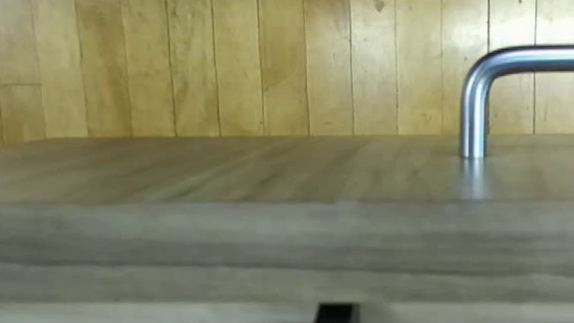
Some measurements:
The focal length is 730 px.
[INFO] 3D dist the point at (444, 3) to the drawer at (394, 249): 825 mm.
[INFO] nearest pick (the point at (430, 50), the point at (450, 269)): The point at (450, 269).
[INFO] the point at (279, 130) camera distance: 971 mm.
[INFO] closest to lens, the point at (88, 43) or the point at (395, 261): The point at (395, 261).
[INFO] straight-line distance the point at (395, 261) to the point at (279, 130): 840 mm.
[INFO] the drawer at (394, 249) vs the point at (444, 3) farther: The point at (444, 3).
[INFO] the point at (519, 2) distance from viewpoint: 889 mm.
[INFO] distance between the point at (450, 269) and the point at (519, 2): 830 mm.
